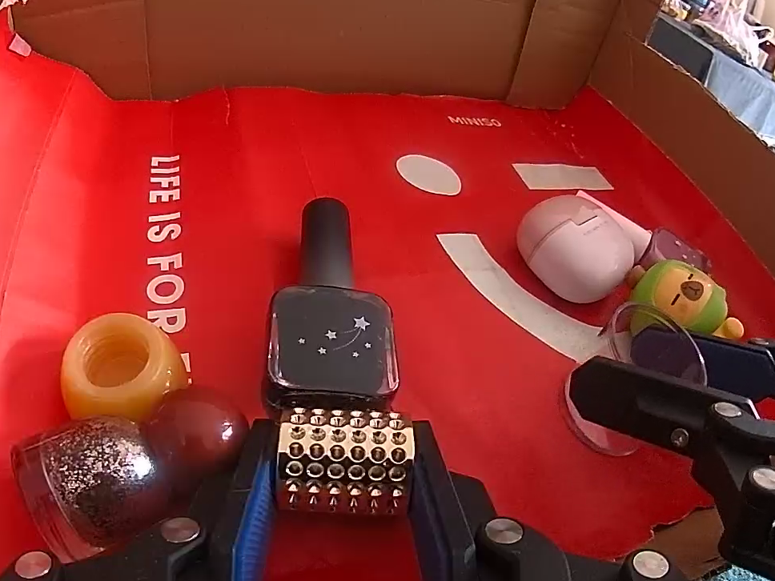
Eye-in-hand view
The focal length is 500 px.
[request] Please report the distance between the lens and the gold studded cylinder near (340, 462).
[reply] That's 102 mm.
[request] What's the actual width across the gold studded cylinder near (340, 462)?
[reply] roughly 29 mm
